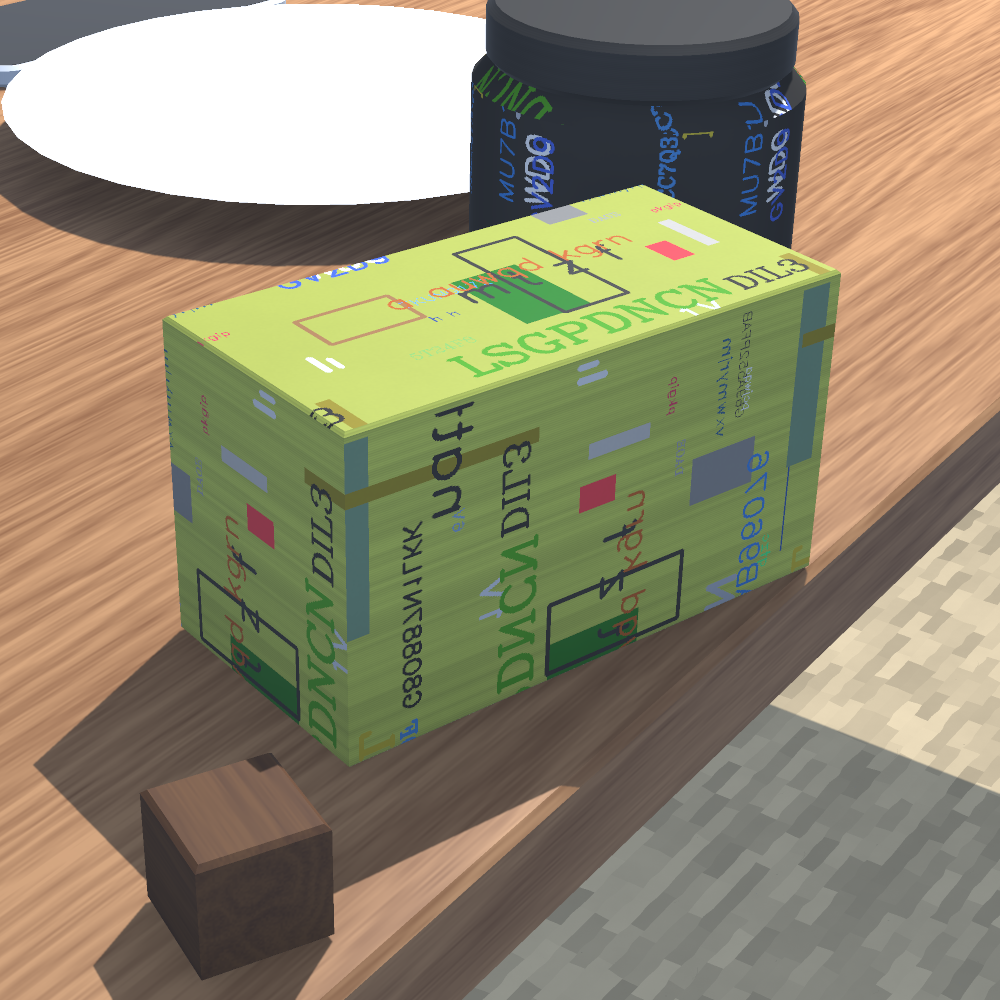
the plate near (262, 104) → the box near (492, 457) length = 378 millimetres
the box near (492, 457) camera distance = 399 millimetres
the plate near (262, 104) depth = 743 millimetres
the cube near (238, 864) depth from viewpoint = 347 millimetres
the cube near (238, 864) to pixel (702, 570) straight line = 146 millimetres
distance pixel (680, 390) to pixel (246, 330) = 89 millimetres
farther object (pixel (921, 74) | pixel (680, 390)) = pixel (921, 74)
